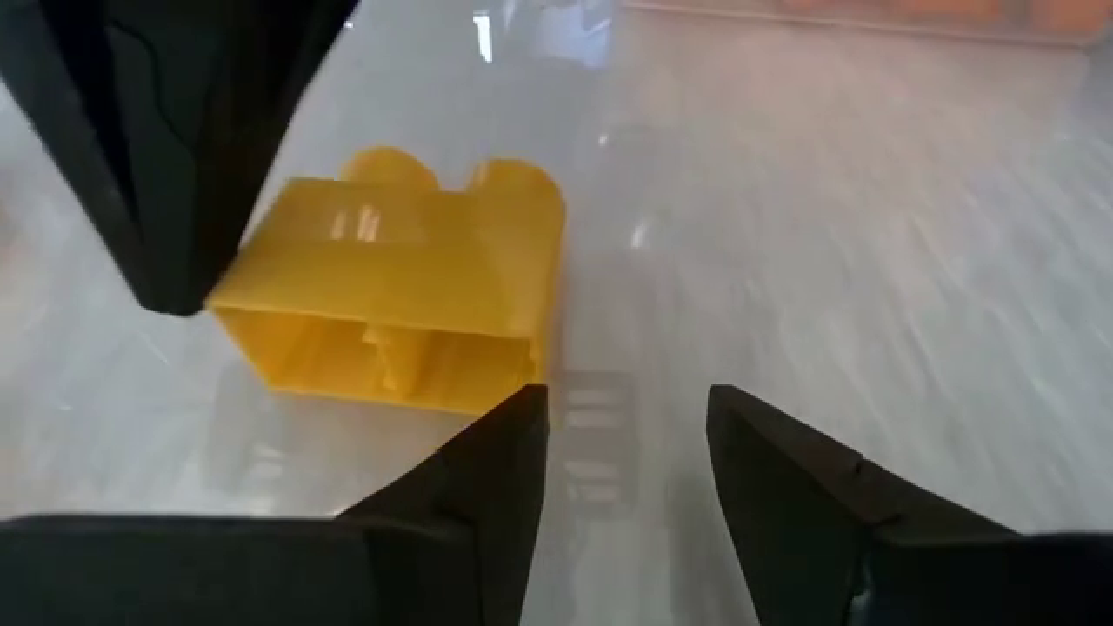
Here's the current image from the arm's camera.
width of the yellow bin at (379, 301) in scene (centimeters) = 6
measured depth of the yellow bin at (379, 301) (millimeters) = 102
